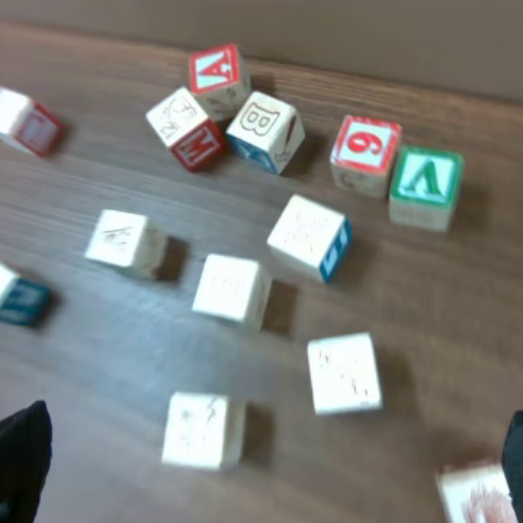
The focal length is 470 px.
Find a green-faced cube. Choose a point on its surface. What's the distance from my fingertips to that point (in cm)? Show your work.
Where the fingertips would meet: at (276, 433), depth ≈ 9.5 cm
Green-faced cube: at (429, 169), depth ≈ 23.3 cm
Forward = object depth - fingertip depth = 23.3 - 9.5 = 13.8 cm
Right of the fingertips ≈ 7.5 cm
Down from the fingertips ≈ -8.0 cm
Straight-line distance = √(forward² + right² + down²) = √(13.8² + 7.5² + (-8.0)²) = 17.6 cm
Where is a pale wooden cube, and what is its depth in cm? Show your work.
Location: (268, 128)
Opposite edges: (249, 159), (286, 103)
Apparent size = √((286 - 249)² + (159 - 103)²) = 67 px
Actual size ≈ 3.8 cm
Distance from the camera = focal length · actual size / apparent size = 470 · 3.8 / 67 = 26.7 cm
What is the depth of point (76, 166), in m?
0.323
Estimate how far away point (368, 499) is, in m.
0.222
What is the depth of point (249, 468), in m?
0.237
